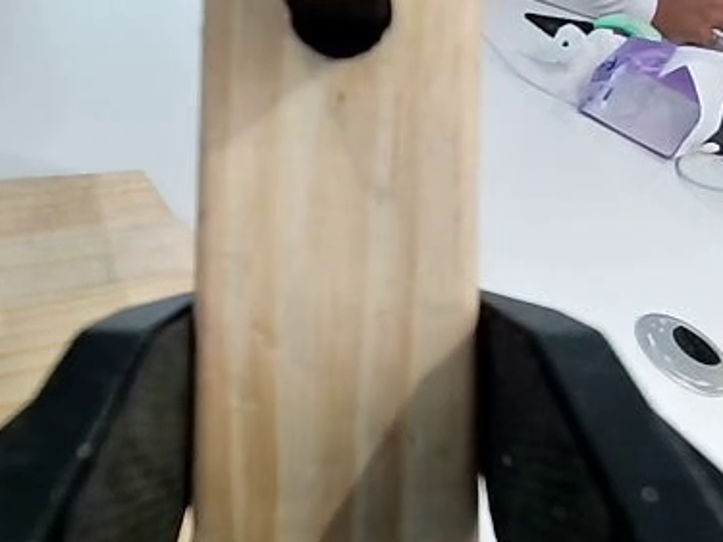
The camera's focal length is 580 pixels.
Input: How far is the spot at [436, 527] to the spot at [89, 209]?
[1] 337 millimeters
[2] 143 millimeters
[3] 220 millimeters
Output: 3
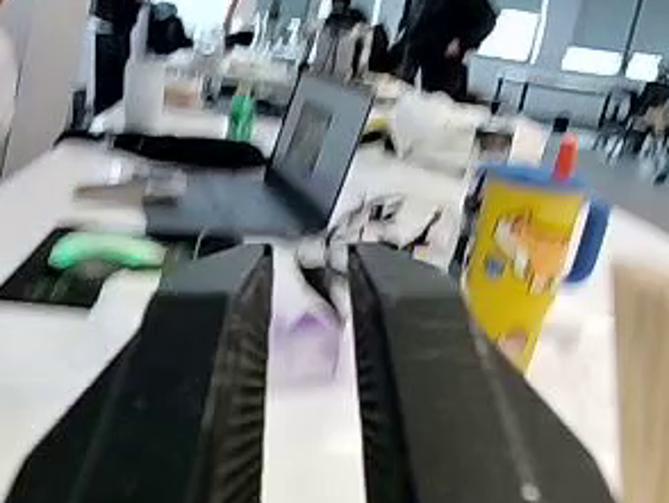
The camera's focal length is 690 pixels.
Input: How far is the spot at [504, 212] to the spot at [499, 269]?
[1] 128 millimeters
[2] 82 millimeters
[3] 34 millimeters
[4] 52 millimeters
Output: 4
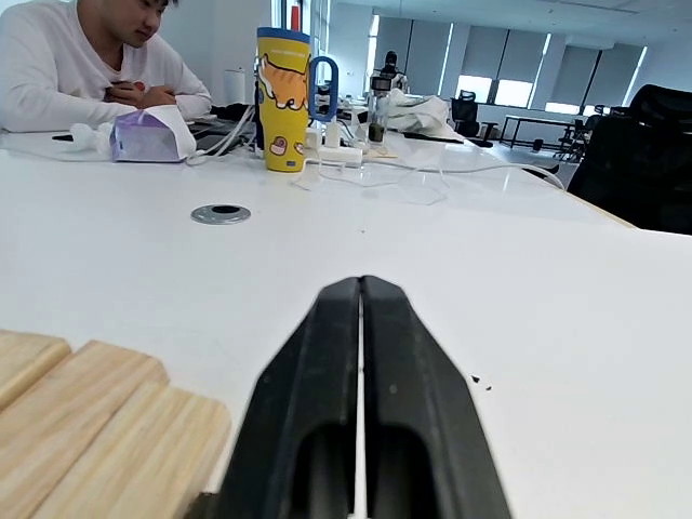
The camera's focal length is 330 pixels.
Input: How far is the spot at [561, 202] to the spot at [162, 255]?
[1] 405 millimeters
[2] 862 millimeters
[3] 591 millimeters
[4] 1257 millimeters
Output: 3
